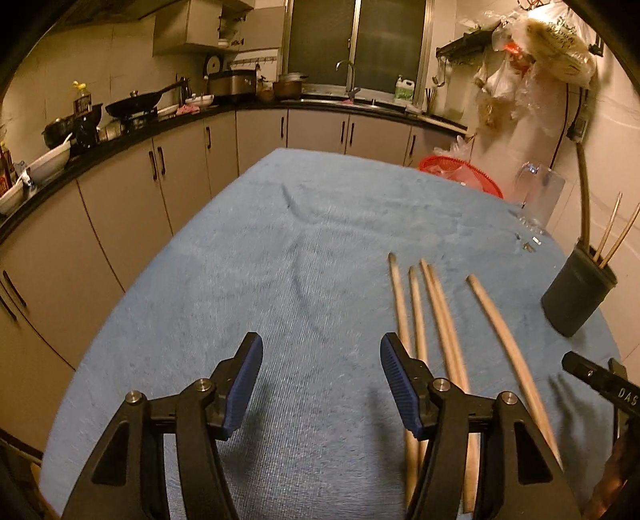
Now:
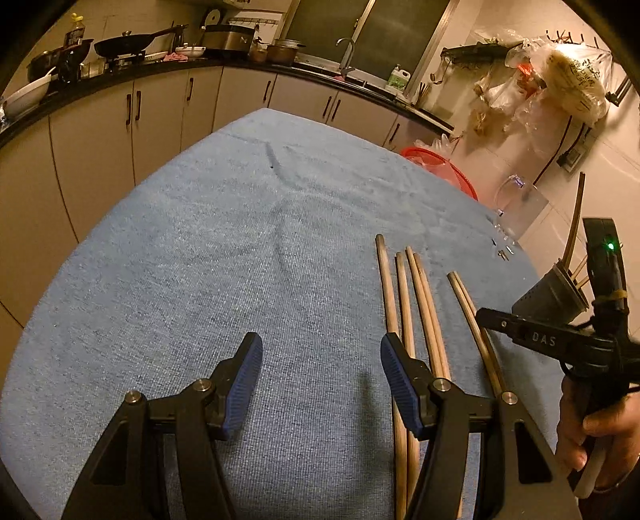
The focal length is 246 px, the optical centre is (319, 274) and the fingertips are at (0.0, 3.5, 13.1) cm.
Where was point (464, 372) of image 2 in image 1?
[483, 373]
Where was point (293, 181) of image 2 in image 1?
[307, 216]
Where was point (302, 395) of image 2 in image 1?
[316, 401]
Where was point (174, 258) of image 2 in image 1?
[206, 297]
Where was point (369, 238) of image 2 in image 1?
[382, 257]
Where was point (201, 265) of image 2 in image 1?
[229, 301]
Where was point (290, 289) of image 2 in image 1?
[306, 313]
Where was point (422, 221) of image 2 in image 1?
[437, 231]
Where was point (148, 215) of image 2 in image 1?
[182, 264]
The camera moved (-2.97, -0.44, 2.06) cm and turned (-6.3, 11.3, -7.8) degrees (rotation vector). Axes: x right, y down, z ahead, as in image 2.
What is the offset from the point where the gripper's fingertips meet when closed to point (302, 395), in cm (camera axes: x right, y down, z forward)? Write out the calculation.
Match in image 1: (316, 401)
Lens distortion: small
With the camera's turn undone = (316, 401) rotated by (6.3, -11.3, 7.8) degrees = (253, 367)
Disparity in x = 253 - 302 = -49 px
Pixels from centre = 253 - 319 = -66 px
Depth = (focal length * move right - pixels from centre * move ahead) / disparity = (246 * (-2.97) - (-66) * 2.06) / (-49) = (-730.62 - (-135.96)) / (-49) = -594.66 / (-49) = 12.1 cm
Right of the camera: about -0.9 cm
Down from the camera: about 6.5 cm
Offset = (right, down, depth) - fingertips = (-0.9, 6.5, 12.1) - (0.0, 3.5, 13.1) = (-0.9, 3.0, -1.0) cm
Between the fingers? no
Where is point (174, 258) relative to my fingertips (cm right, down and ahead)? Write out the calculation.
Match in image 1: (206, 297)
Lens distortion: too large to triangulate
Depth by eye: about 14.5 cm
Right of the camera: about -9.8 cm
Down from the camera: about -1.1 cm
Offset = (right, down, depth) - fingertips = (-9.8, -1.1, 14.5) - (0.0, 3.5, 13.1) = (-9.8, -4.6, 1.4) cm
Between the fingers? no
